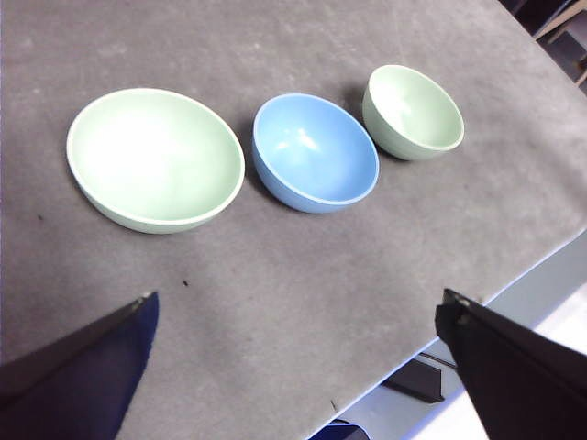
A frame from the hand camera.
Prompt: How much is the width of the pale green bowl located at (157,159)?
Response: Approximately 0.136 meters.

Prompt: Can you tell how far the pale green bowl located at (157,159) is from the camera?
Response: Approximately 0.391 meters.

Prompt: Any idea how far the pale green bowl located at (157,159) is from the blue ribbed bowl located at (314,151)?
Response: Approximately 0.173 meters.

